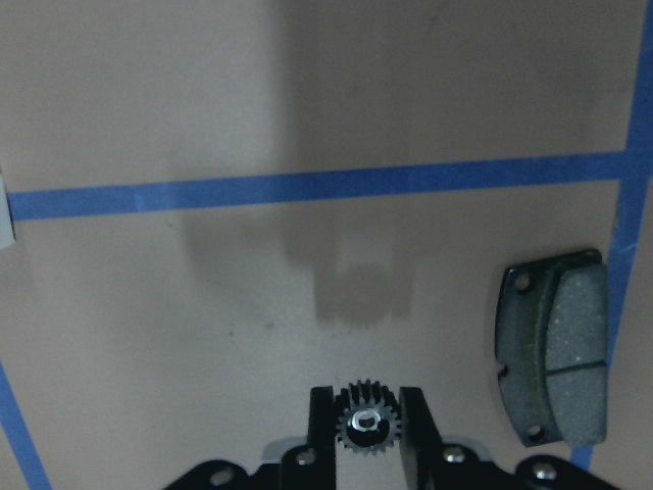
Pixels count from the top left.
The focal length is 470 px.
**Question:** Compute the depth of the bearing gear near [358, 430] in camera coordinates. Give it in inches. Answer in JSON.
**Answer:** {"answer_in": 5.3}

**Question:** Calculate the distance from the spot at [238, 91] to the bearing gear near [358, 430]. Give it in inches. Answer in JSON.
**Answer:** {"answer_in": 4.3}

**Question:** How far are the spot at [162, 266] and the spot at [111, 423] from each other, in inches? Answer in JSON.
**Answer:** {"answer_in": 3.1}

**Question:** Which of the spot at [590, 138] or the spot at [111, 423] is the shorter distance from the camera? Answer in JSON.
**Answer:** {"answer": "spot at [590, 138]"}

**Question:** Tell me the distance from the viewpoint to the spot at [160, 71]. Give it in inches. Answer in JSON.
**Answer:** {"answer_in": 5.7}

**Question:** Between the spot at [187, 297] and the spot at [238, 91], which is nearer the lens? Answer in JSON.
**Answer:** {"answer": "spot at [238, 91]"}

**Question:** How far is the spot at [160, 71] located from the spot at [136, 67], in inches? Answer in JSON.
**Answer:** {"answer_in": 0.3}

